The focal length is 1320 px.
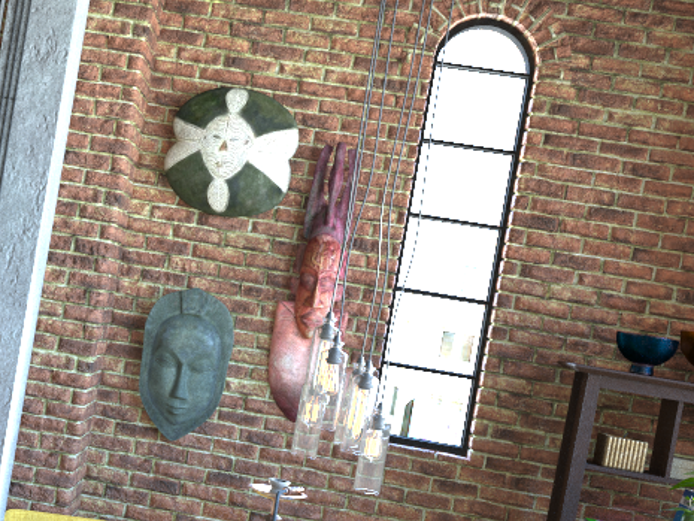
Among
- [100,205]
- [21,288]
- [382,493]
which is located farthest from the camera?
[382,493]

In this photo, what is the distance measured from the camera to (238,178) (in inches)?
208

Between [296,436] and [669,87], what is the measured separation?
2.40 metres

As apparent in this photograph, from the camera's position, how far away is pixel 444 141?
18.2 ft

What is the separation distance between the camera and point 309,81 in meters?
5.46

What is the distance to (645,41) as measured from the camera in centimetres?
553

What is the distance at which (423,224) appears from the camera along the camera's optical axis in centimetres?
558

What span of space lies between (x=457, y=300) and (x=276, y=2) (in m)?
1.43

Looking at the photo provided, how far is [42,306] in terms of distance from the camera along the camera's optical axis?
501 centimetres

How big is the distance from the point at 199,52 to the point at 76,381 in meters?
1.45

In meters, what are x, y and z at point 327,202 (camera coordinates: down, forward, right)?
(-0.24, 5.43, -0.09)

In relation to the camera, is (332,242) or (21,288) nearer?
(21,288)

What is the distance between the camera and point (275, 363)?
536 centimetres

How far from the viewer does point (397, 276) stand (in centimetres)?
552

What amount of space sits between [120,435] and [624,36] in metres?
2.57

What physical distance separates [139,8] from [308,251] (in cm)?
116

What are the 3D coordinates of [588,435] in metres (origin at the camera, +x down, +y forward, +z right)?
(0.66, 5.11, 0.89)

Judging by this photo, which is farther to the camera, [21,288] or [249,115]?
[249,115]

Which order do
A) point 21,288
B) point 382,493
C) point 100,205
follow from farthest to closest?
point 382,493 → point 100,205 → point 21,288

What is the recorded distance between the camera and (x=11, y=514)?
4847mm

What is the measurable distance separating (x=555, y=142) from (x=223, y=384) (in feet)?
5.37

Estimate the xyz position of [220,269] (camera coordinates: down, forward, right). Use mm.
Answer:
(36, 5409, -521)

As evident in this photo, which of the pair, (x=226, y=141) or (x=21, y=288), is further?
(x=226, y=141)
